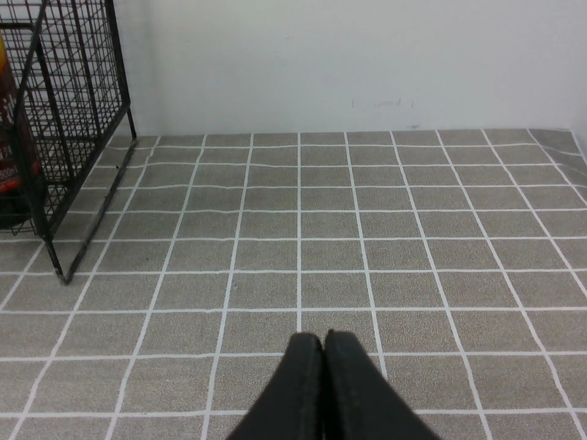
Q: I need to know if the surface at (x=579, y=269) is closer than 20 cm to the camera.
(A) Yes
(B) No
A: (B) No
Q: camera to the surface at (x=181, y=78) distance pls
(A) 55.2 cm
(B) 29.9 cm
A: (A) 55.2 cm
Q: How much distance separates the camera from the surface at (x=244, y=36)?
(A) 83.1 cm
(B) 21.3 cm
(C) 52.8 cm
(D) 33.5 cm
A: (C) 52.8 cm
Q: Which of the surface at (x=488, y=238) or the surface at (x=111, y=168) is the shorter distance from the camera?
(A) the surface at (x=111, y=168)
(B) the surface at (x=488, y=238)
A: (B) the surface at (x=488, y=238)
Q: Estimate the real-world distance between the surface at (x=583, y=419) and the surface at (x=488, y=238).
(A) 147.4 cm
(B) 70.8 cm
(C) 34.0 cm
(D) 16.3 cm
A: (D) 16.3 cm
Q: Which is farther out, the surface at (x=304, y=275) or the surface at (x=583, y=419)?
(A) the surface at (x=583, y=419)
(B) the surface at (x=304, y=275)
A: (B) the surface at (x=304, y=275)
